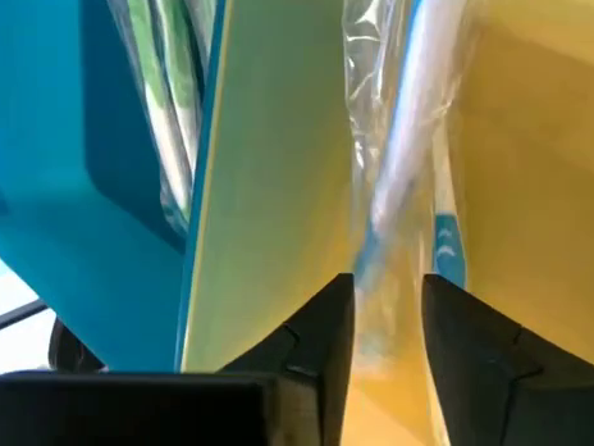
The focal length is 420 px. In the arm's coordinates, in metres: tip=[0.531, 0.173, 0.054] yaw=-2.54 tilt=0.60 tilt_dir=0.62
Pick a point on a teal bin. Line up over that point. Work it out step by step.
Teal bin: pixel (41, 124)
Going straight down, the gripper lands at: (445, 240)
Offset right in the image ≈ -0.241 m
Offset up in the image ≈ 0.026 m
Image right, in the arm's axes = (cos(yaw), sin(yaw)) = (cos(-2.54), sin(-2.54)) = (-0.824, -0.566)
Image up, in the arm's axes = (-sin(yaw), cos(yaw)) = (0.566, -0.824)
Move = offset right * image right + offset up * image up = -0.241 * (-0.824, -0.566) + 0.026 * (0.566, -0.824) = (0.213, 0.115) m
Target = tip + move = (0.531, 0.173) + (0.213, 0.115) = (0.744, 0.288) m
Distance to move = sqrt(0.213^2 + 0.115^2) = 0.242 m
Lined up already (within 0.02 m)? 0.242 >= 0.02, so no
